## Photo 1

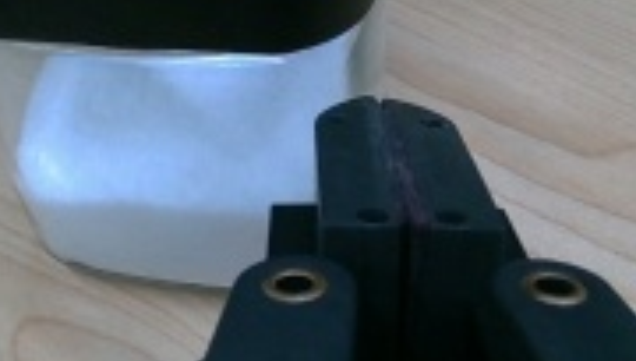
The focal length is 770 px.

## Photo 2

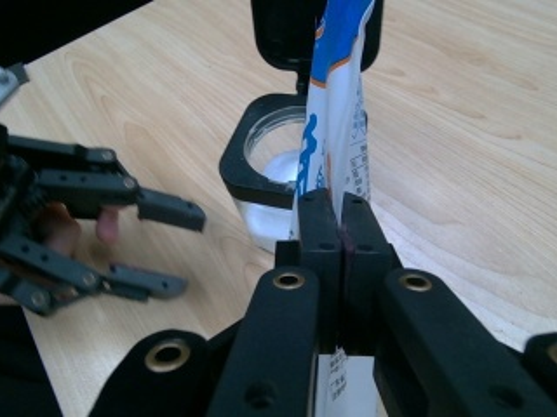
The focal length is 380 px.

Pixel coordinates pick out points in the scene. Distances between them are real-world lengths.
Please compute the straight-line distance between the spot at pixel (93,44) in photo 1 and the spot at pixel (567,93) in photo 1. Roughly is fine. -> 13 centimetres
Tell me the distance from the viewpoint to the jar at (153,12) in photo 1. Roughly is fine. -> 11 centimetres
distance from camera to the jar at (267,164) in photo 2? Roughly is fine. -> 22 centimetres
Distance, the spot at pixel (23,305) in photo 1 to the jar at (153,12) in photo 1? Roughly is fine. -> 9 centimetres
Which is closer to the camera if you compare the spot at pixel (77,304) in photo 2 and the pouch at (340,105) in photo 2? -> The pouch at (340,105) in photo 2
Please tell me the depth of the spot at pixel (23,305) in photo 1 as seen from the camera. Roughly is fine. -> 16 centimetres
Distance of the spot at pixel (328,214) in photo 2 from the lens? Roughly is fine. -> 10 centimetres
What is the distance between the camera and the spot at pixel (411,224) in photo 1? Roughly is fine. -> 8 centimetres
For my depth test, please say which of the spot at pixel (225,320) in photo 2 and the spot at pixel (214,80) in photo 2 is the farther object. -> The spot at pixel (214,80) in photo 2
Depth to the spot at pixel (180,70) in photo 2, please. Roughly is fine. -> 40 centimetres
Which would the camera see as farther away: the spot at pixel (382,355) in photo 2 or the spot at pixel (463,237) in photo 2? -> The spot at pixel (463,237) in photo 2
